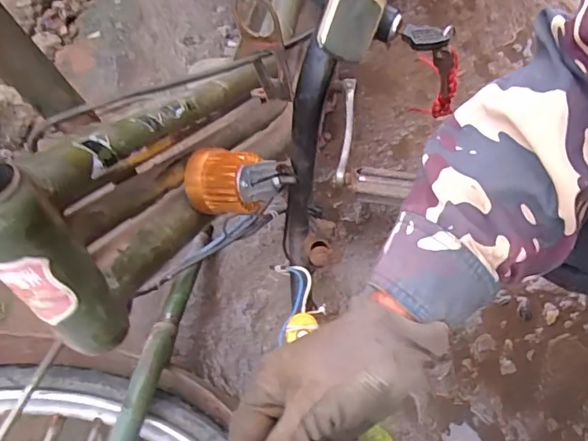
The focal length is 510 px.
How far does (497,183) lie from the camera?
30.7cm

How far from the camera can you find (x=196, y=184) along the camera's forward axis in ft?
1.39

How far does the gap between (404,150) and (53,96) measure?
55.2 centimetres

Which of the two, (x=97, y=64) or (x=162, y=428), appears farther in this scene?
(x=97, y=64)

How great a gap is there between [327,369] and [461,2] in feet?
2.88

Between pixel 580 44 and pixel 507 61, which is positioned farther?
pixel 507 61

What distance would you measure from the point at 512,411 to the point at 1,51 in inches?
23.12

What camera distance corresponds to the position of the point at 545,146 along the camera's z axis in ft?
0.99

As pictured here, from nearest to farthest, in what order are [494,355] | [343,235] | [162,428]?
[162,428]
[494,355]
[343,235]

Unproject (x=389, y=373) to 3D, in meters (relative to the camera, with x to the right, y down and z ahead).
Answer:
(0.057, 0.089, 0.288)

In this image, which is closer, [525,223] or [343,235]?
[525,223]

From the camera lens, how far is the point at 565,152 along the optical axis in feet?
0.96

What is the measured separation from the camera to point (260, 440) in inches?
12.45

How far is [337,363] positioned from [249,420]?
7.5 cm

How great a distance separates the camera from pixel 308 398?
285mm

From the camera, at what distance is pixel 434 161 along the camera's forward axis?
34.4 cm

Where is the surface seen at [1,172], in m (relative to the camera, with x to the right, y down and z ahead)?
(-0.136, -0.022, 0.273)

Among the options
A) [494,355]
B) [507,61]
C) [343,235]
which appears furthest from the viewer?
[507,61]

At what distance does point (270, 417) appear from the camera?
320mm

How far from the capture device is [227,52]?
3.176ft

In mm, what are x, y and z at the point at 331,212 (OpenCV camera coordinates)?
(61, -11, 767)

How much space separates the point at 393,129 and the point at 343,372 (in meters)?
0.61

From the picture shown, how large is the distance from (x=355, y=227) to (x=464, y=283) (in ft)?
1.46
